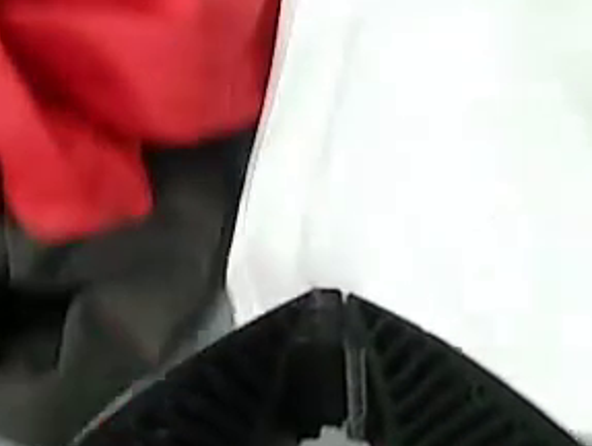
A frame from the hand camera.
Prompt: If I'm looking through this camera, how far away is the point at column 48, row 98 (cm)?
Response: 22.2 cm

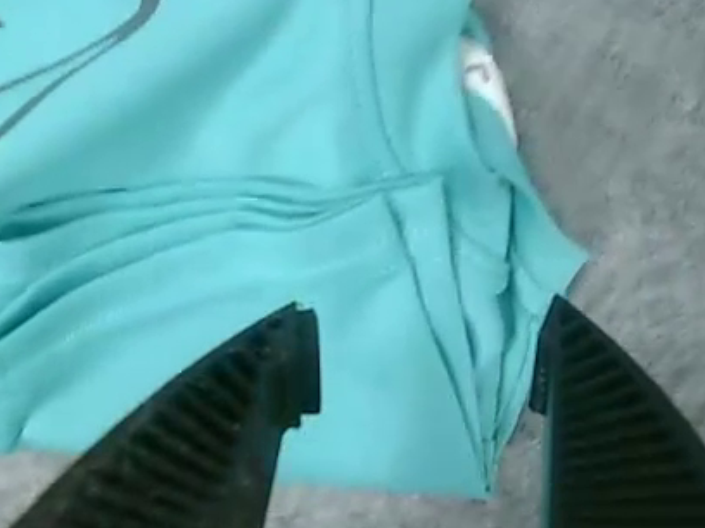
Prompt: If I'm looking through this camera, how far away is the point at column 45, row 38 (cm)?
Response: 16.9 cm

